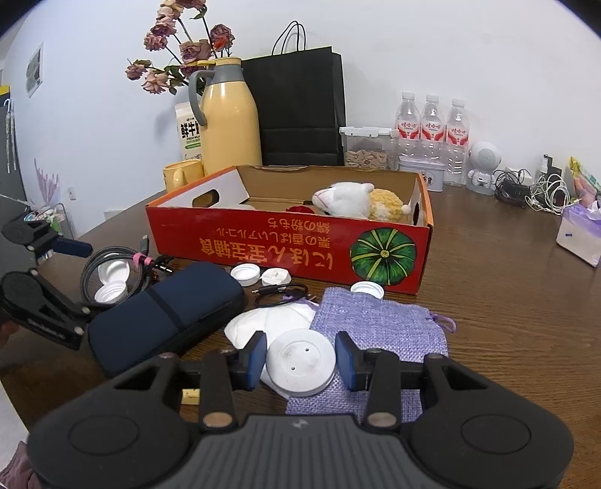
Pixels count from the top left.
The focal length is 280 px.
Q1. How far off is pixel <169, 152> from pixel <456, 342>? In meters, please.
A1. 1.047 meters

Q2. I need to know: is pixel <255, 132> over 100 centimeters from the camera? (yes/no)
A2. no

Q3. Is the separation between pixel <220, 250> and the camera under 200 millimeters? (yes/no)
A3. no

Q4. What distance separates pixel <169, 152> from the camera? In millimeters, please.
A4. 888 millimeters

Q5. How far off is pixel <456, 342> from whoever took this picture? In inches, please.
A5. 7.7 inches

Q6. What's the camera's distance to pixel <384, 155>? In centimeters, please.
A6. 55.5 centimeters

